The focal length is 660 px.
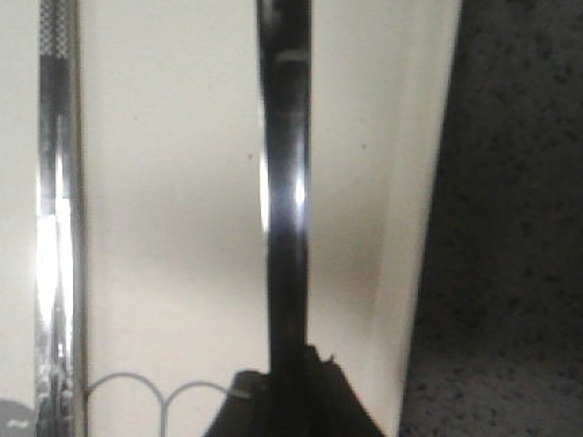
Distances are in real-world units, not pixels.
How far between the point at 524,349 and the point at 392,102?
7.2 cm

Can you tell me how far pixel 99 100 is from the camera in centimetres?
17.2

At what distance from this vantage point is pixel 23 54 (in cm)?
17.1

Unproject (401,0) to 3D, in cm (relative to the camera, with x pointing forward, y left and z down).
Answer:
(16.1, -2.6, -5.2)

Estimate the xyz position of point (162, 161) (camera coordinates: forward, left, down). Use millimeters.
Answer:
(173, 33, -15)

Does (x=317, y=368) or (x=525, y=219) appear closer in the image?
(x=317, y=368)

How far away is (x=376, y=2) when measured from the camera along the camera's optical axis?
0.162m

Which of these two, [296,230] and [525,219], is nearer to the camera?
[296,230]

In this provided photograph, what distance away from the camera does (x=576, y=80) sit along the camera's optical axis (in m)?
0.162

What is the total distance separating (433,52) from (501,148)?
0.099ft

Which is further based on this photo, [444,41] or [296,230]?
[444,41]

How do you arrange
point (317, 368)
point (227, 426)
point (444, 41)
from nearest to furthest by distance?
1. point (227, 426)
2. point (317, 368)
3. point (444, 41)

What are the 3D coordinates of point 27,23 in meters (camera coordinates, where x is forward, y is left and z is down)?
(0.170, 0.067, -0.049)

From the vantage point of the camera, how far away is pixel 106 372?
0.184m

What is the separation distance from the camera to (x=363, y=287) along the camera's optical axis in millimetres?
173

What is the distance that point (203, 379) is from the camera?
0.594ft

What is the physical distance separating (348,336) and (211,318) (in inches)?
1.45

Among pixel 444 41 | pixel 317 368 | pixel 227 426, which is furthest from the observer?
pixel 444 41

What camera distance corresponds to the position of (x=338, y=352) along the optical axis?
176 millimetres

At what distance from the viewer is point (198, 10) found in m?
0.166

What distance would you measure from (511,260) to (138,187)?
9.8cm

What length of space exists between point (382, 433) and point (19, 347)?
0.425 feet
